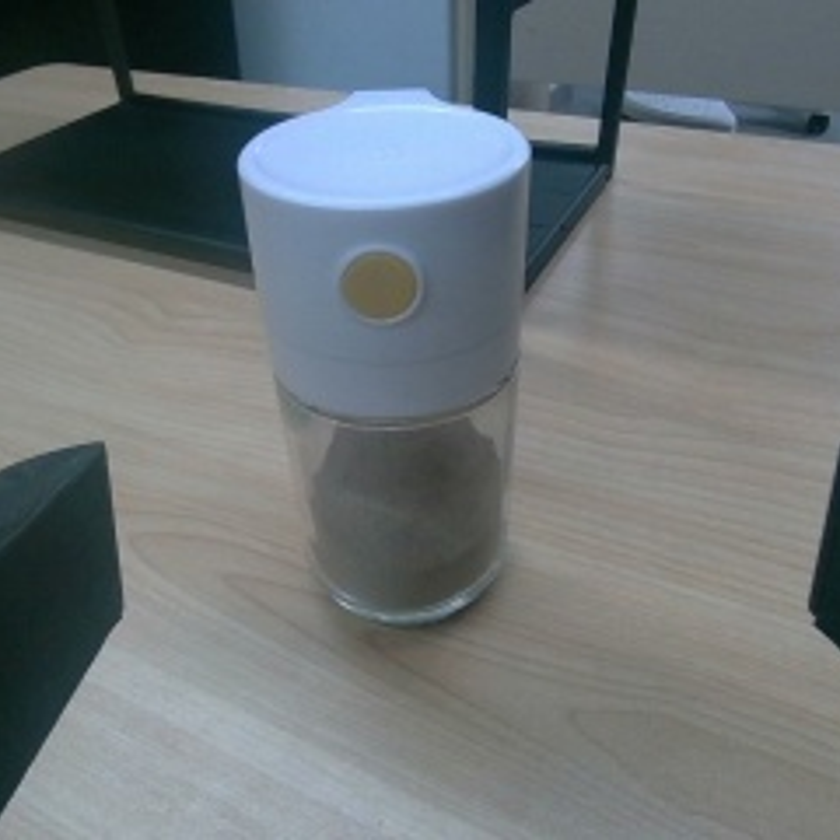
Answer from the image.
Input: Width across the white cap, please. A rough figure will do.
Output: Around 6 centimeters
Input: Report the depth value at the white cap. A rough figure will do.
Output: Around 15 centimeters
